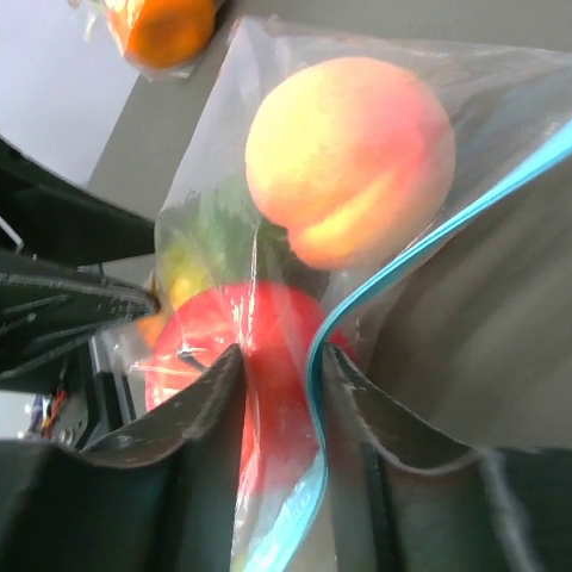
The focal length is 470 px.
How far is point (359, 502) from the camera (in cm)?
6.7
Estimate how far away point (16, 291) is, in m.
0.193
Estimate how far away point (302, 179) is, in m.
0.154
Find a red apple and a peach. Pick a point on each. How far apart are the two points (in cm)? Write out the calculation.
Red apple: at (268, 318), depth ≈ 15.3 cm
Peach: at (350, 151), depth ≈ 14.7 cm
Gap across the image ≈ 5.9 cm
Depth gap = 15.3 - 14.7 = 0.6 cm
Straight-line distance = √(gap across the image² + depth gap²) = √(5.9² + 0.6²) = 5.9 cm
